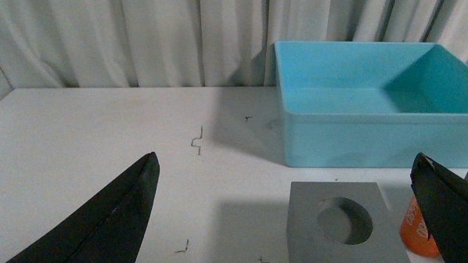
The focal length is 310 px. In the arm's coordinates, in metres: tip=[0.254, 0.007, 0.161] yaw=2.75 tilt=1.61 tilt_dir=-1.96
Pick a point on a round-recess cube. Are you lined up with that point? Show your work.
Round-recess cube: at (344, 236)
Spot straight below the gripper: below the image
Error right in the image ≈ 0.085 m
Error up in the image ≈ 0.110 m
Image right, in the arm's axes = (cos(yaw), sin(yaw)) = (cos(2.75), sin(2.75)) = (-0.924, 0.382)
Image up, in the arm's axes = (-sin(yaw), cos(yaw)) = (-0.382, -0.924)
Move = error right × image right + error up × image up = 0.085 × (-0.924, 0.382) + 0.110 × (-0.382, -0.924) = (-0.121, -0.069) m
Target = tip + move = (0.254, 0.007) + (-0.121, -0.069) = (0.133, -0.062) m
Length of the move = √((-0.121)² + (-0.069)²) = 0.139 m
Lined up (within 0.02 m)? 0.139 ≥ 0.02, so no
